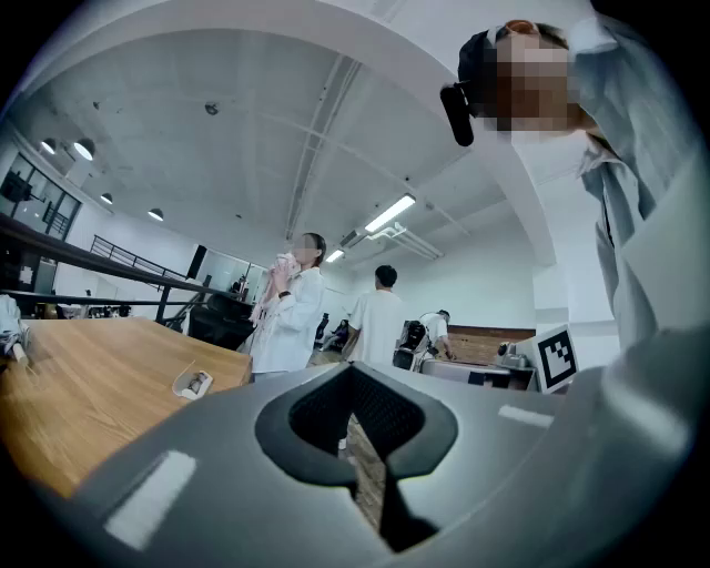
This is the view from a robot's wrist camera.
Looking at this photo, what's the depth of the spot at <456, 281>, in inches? 112.5 inches
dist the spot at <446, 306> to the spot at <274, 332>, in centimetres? 307.6 centimetres
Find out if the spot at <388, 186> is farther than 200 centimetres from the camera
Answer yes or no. Yes
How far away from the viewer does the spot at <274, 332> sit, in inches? 31.8 inches
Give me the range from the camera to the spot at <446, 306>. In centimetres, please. 289.7 centimetres
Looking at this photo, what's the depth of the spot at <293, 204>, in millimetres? 3938 millimetres
